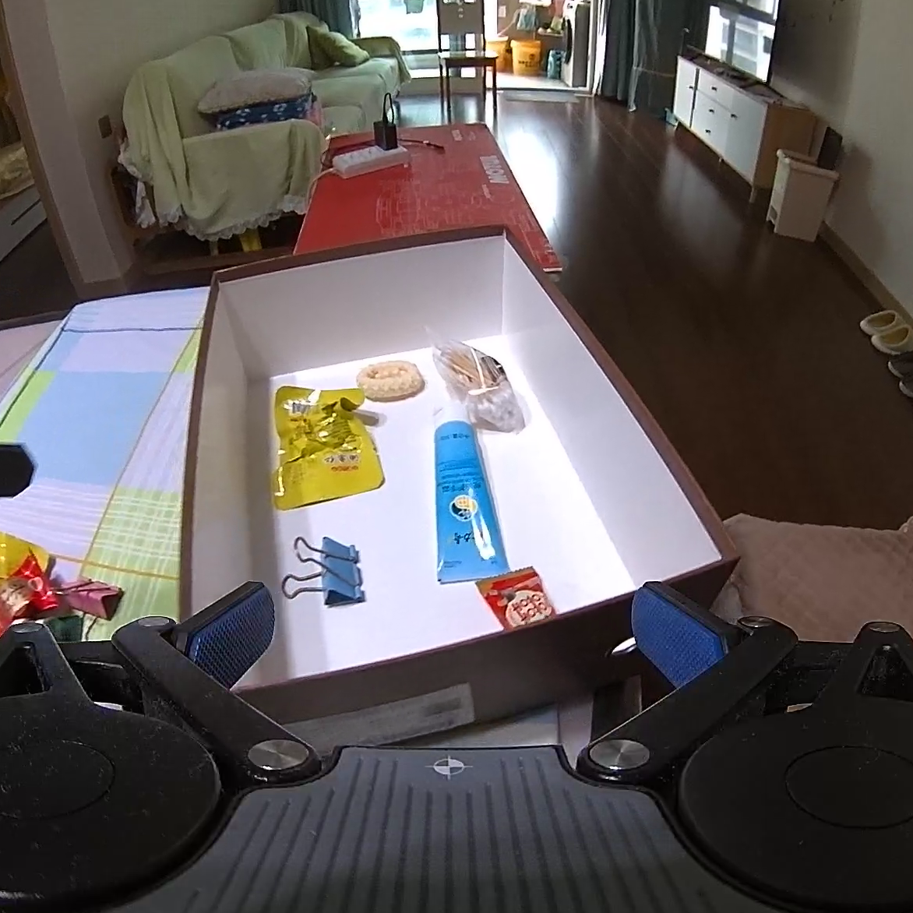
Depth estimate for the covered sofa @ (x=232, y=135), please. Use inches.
69.8 in
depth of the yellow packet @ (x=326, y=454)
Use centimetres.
43.4 cm
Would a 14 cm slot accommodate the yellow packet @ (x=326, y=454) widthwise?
yes
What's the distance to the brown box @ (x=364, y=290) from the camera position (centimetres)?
47.4 cm
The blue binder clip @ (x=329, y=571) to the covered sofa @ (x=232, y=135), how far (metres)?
1.978 m
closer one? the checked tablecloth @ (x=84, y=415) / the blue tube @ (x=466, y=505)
the blue tube
